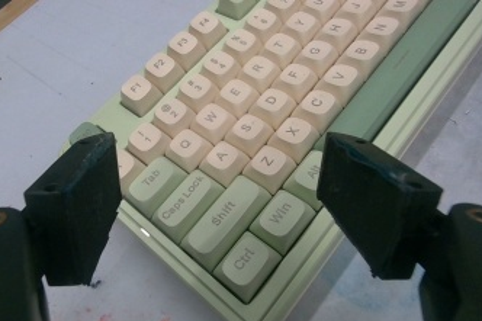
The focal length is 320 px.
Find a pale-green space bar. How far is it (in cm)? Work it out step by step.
Location: (360, 121)
Endpoints: (388, 55), (417, 78)
Size in the image = sqrt((417 - 388)^2 + (78 - 55)^2) = 37 px
Physical size ≈ 1.7 cm
Depth = focal length * physical size / size in the image = 320 * 1.7 / 37 = 14.7 cm
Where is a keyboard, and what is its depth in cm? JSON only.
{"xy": [280, 71], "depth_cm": 16.5}
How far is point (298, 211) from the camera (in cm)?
12.4
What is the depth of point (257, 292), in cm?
12.1
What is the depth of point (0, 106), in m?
0.262
